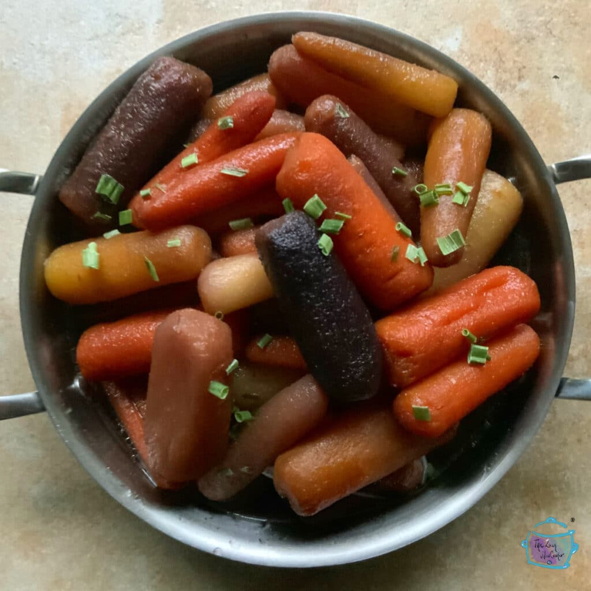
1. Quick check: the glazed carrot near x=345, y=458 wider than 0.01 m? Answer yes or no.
Yes
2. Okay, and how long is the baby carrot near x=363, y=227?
0.055 m
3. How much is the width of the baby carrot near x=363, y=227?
0.017 m
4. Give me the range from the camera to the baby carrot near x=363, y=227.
0.244 m
